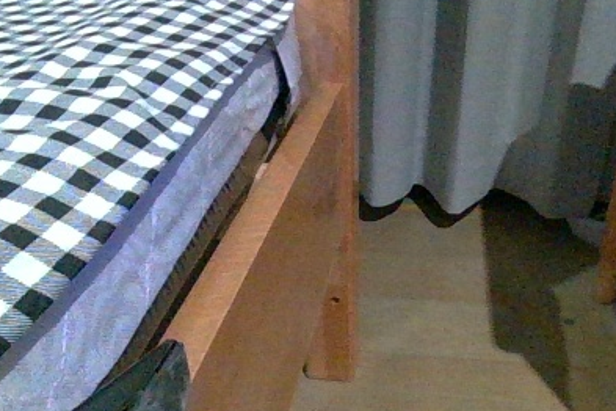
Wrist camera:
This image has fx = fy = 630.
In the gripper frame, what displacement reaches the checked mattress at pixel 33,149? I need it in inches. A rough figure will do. 6 left / 1 down / 6 forward
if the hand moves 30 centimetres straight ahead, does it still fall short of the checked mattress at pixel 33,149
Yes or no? no
